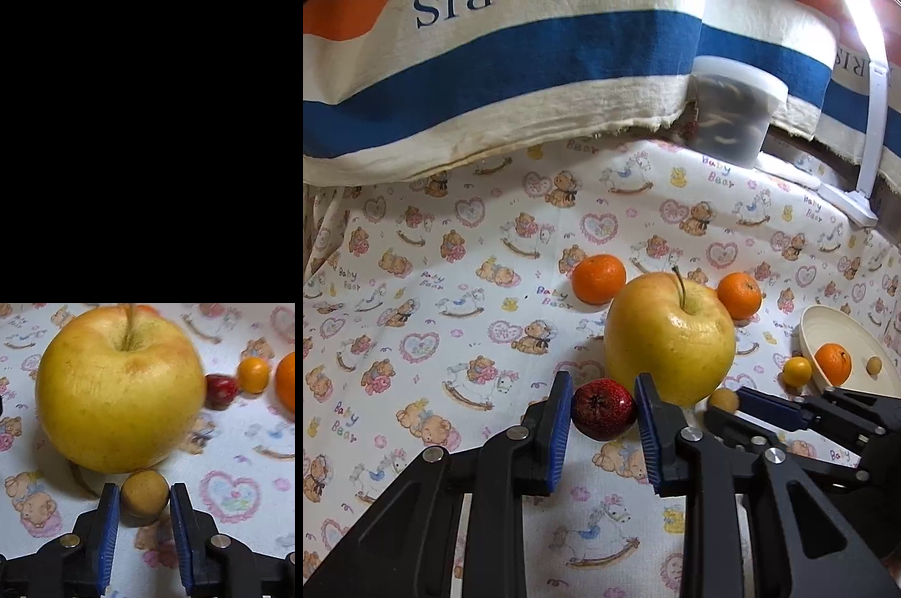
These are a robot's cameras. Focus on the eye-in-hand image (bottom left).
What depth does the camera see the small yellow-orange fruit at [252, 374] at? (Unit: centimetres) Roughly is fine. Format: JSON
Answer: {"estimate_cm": 18}
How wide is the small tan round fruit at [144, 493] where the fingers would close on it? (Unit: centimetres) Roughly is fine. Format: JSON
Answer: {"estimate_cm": 2}
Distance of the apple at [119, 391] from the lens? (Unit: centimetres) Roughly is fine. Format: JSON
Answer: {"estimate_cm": 10}
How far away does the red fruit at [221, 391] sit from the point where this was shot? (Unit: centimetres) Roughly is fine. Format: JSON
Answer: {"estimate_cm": 17}
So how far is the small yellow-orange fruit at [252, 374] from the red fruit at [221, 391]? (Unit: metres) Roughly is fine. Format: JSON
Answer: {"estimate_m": 0.03}
